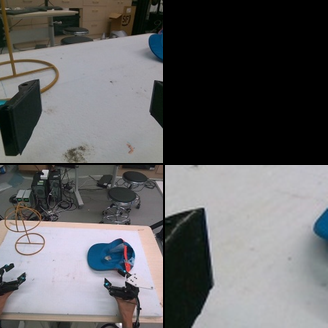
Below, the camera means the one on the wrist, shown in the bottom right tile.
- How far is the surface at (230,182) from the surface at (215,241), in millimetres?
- about 93mm
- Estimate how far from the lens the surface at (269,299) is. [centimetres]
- about 19.1cm
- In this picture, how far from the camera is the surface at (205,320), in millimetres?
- about 189mm
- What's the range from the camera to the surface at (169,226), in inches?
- about 3.6in
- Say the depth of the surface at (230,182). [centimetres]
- about 32.3cm
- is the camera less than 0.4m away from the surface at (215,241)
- yes
